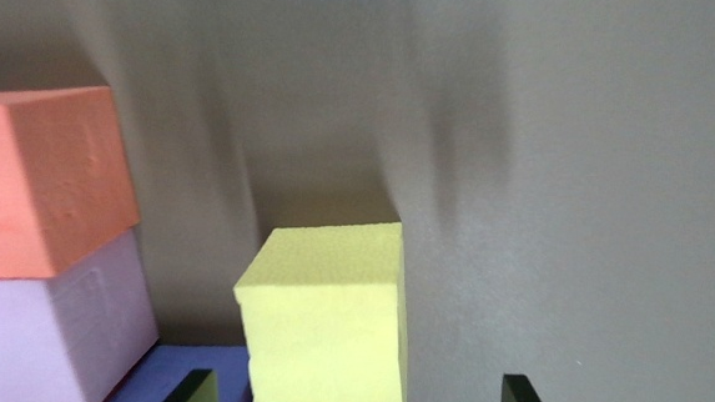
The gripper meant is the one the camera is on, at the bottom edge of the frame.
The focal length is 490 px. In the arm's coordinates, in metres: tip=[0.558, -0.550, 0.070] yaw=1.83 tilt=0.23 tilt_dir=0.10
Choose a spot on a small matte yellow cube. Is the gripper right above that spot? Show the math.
Small matte yellow cube: pixel (325, 327)
Spot straight below the gripper: (363, 376)
Gap right in the picture ≈ -0.012 m
Gap up in the picture ≈ 0.020 m
Picture right, in the arm's axes = (cos(yaw), sin(yaw)) = (cos(1.83), sin(1.83)) = (-0.256, 0.967)
Picture up, in the arm's axes = (-sin(yaw), cos(yaw)) = (-0.967, -0.256)
Move = gap right × picture right + gap up × picture up = -0.012 × (-0.256, 0.967) + 0.020 × (-0.967, -0.256) = (-0.016, -0.017) m
Target = tip + move = (0.558, -0.550) + (-0.016, -0.017) = (0.542, -0.567) m
Distance to move = √((-0.016)² + (-0.017)²) = 0.023 m
Lined up (within 0.02 m)? 0.023 ≥ 0.02, so no
